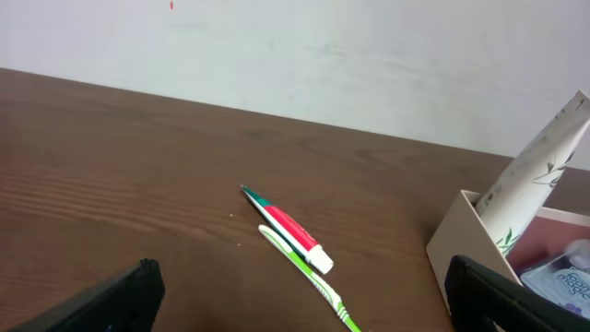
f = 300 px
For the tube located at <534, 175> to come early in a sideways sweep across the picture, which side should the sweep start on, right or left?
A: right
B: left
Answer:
A: right
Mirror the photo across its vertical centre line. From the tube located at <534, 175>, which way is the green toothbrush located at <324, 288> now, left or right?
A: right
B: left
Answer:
A: right
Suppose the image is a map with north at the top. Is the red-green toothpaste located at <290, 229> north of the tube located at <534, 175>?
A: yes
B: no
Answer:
B: no
